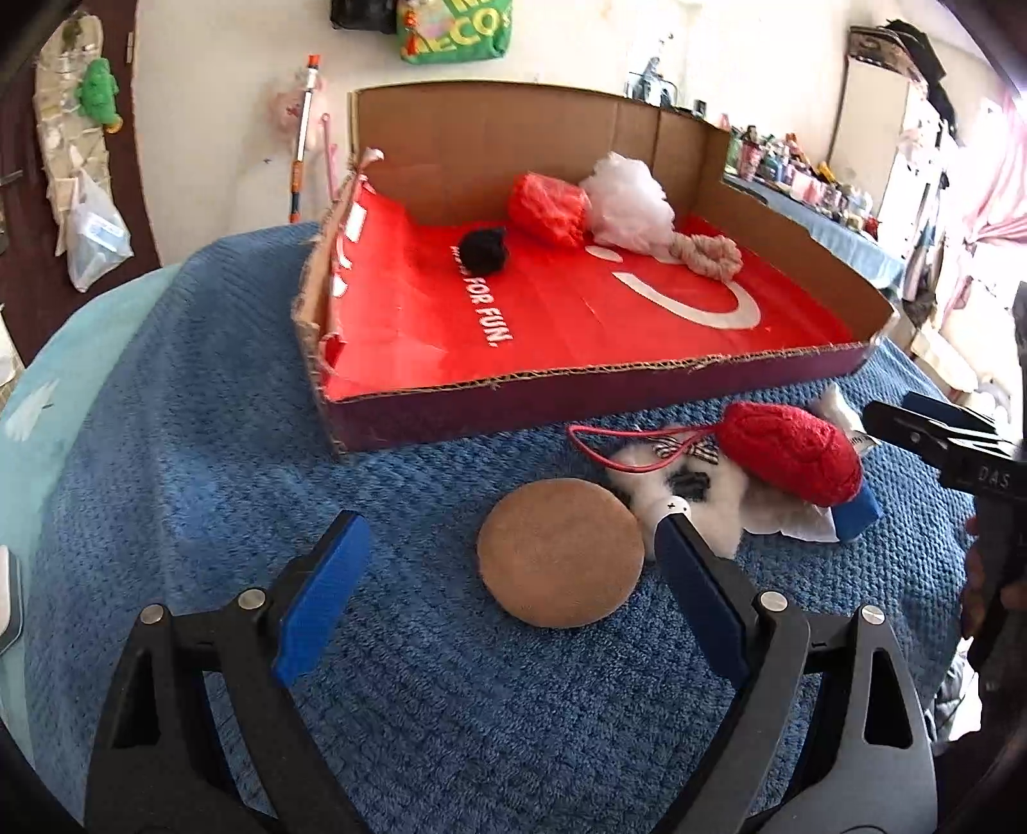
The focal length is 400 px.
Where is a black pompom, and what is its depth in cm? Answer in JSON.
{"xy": [483, 249], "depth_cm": 24.7}
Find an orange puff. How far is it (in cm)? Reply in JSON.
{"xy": [549, 206], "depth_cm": 27.3}
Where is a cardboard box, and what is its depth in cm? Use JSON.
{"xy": [578, 392], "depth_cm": 14.5}
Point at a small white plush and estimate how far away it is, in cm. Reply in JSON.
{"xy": [681, 488], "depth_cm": 14.0}
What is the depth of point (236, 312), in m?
0.22
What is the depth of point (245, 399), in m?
0.16
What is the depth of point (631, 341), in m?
0.21
